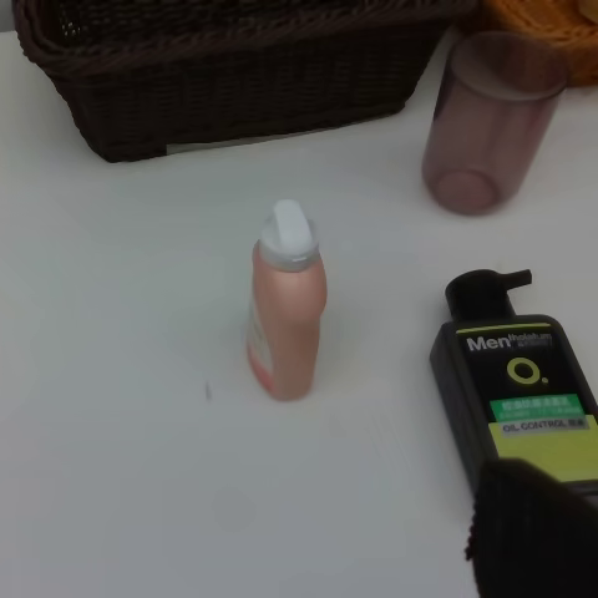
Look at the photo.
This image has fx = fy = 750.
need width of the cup 0.064 m
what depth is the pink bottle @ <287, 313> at 0.356 m
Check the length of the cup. 0.112 m
